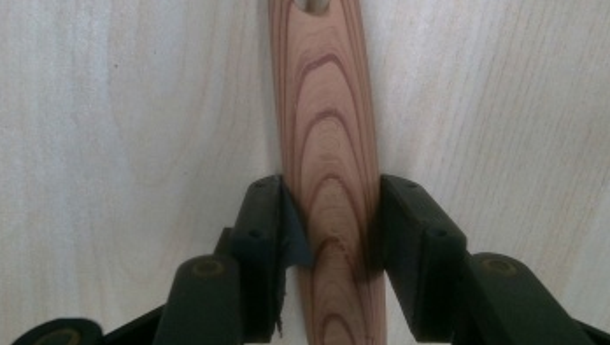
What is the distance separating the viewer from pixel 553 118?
0.110 metres

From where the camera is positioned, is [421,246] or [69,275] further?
[69,275]

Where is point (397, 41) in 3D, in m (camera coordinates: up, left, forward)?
(0.035, -0.025, 0.103)

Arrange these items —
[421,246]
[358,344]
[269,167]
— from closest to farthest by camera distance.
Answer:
1. [421,246]
2. [358,344]
3. [269,167]

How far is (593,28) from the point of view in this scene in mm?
104

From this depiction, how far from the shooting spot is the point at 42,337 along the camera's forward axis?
0.055 metres

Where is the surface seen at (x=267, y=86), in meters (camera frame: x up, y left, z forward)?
(0.024, 0.010, 0.106)

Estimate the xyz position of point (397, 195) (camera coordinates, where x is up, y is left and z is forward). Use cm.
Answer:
(-0.5, -2.0, 8.4)

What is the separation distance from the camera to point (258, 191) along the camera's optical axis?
3.45 inches

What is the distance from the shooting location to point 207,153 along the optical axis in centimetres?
11.0

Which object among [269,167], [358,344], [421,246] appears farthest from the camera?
[269,167]

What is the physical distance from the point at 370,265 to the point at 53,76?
98mm

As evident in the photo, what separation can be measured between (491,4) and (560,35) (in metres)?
0.021

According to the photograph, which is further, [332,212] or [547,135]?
[547,135]

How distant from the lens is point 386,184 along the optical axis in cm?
9.2

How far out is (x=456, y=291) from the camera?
0.071 meters

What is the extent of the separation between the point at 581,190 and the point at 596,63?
3.7 cm

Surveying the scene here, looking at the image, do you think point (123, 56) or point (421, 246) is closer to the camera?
point (421, 246)

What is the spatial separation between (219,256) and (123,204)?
2.31 inches

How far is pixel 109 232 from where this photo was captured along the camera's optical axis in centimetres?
11.5

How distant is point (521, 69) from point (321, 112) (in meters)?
0.058

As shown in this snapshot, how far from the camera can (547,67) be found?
4.19 inches

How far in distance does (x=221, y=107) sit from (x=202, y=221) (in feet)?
0.116
